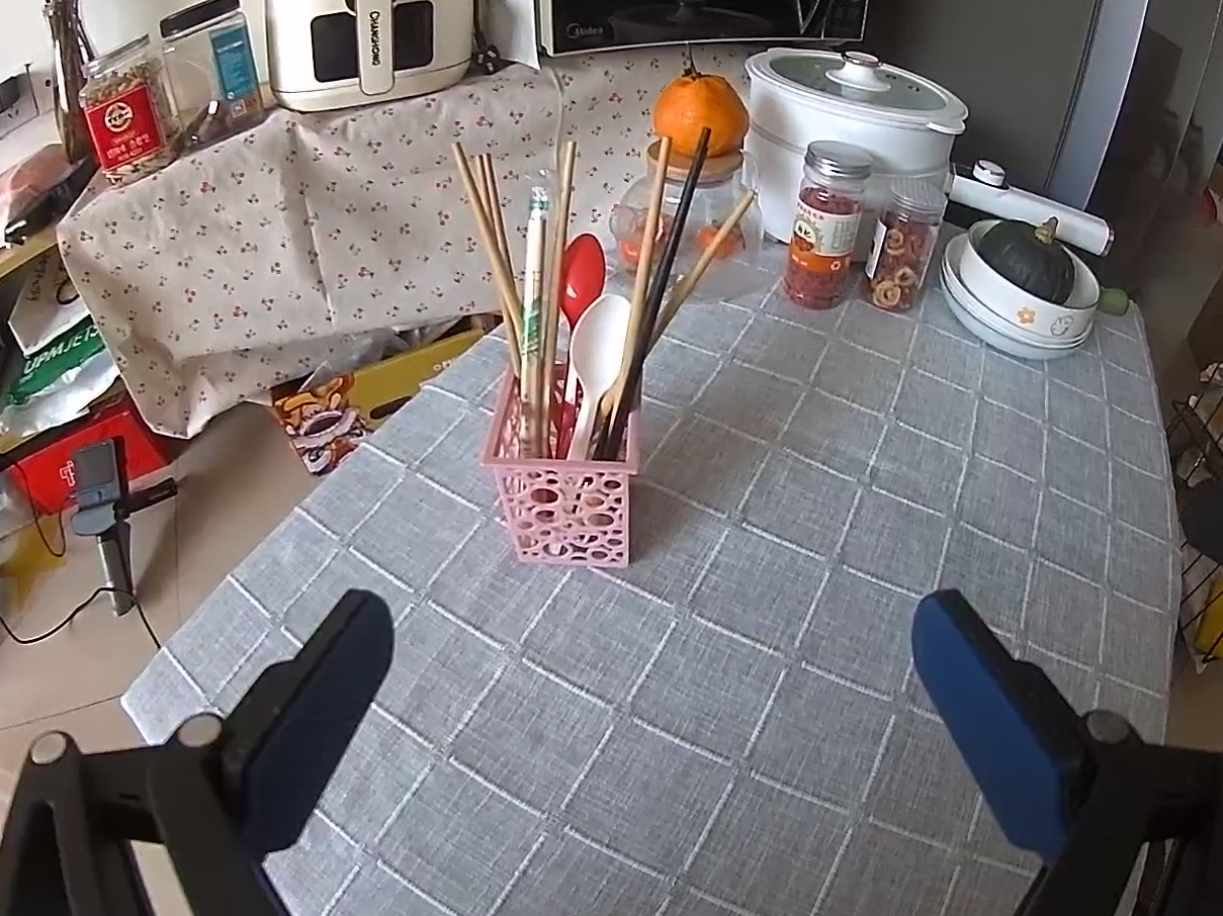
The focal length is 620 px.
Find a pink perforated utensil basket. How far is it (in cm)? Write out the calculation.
Position in the image: (568, 512)
Endpoints: (483, 465), (632, 477)
Size in pixels = sqrt((632 - 483)**2 + (477 - 465)**2) = 149 px
Real size ~ 7.4 cm
Distance from the camera = focal length * real size / size in pixels = 620 * 7.4 / 149 = 30.8 cm
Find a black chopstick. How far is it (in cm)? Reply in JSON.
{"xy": [669, 252], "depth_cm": 31.7}
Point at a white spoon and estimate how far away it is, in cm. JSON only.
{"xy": [602, 330], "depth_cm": 32.5}
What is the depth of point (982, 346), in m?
0.534
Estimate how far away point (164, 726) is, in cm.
26.2
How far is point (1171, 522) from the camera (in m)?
0.390
